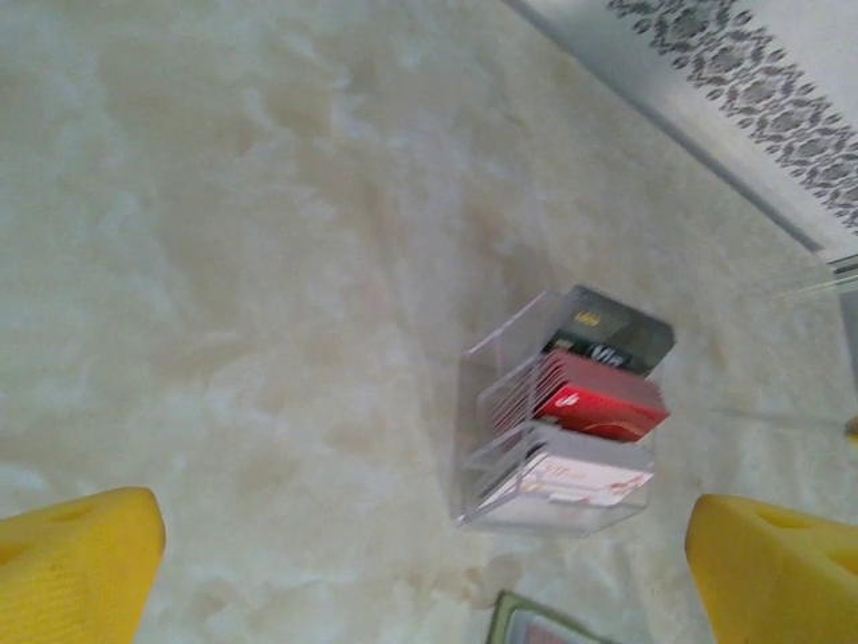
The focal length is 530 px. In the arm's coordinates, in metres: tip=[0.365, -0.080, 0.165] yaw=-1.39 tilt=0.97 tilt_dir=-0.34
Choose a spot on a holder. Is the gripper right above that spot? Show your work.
Holder: pixel (516, 616)
Spot straight below the gripper: (200, 514)
Error right in the image ~ 0.166 m
Error up in the image ~ -0.050 m
Image right, in the arm's axes = (cos(yaw), sin(yaw)) = (cos(-1.39), sin(-1.39)) = (0.180, -0.984)
Image up, in the arm's axes = (-sin(yaw), cos(yaw)) = (0.984, 0.180)
Move = error right * image right + error up * image up = 0.166 * (0.180, -0.984) + (-0.050) * (0.984, 0.180) = (-0.019, -0.172) m
New position = tip + move = (0.365, -0.080) + (-0.019, -0.172) = (0.346, -0.252) m
Length of the move = sqrt((-0.019)**2 + (-0.172)**2) = 0.173 m
Lined up (within 0.02 m)? 0.173 >= 0.02, so no
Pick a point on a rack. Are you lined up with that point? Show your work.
Rack: pixel (487, 389)
Spot straight below the gripper: (200, 514)
Error right in the image ~ 0.134 m
Error up in the image ~ 0.065 m
Image right, in the arm's axes = (cos(yaw), sin(yaw)) = (cos(-1.39), sin(-1.39)) = (0.180, -0.984)
Image up, in the arm's axes = (-sin(yaw), cos(yaw)) = (0.984, 0.180)
Move = error right * image right + error up * image up = 0.134 * (0.180, -0.984) + 0.065 * (0.984, 0.180) = (0.088, -0.120) m
New position = tip + move = (0.365, -0.080) + (0.088, -0.120) = (0.453, -0.200) m
Length of the move = sqrt(0.088**2 + (-0.120)**2) = 0.149 m
Lined up (within 0.02 m)? 0.149 >= 0.02, so no
